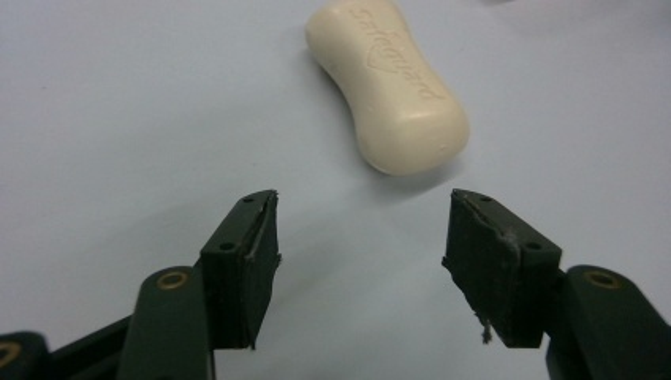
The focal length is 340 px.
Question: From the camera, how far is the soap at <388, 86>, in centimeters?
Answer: about 14.7 cm

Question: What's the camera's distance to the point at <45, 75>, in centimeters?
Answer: about 15.0 cm

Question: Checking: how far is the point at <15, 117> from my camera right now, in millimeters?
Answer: about 141 mm

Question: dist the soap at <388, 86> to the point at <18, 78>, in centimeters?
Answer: about 16.0 cm

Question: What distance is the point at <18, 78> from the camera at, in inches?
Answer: about 5.8 in

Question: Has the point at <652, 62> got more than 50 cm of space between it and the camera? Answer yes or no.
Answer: no

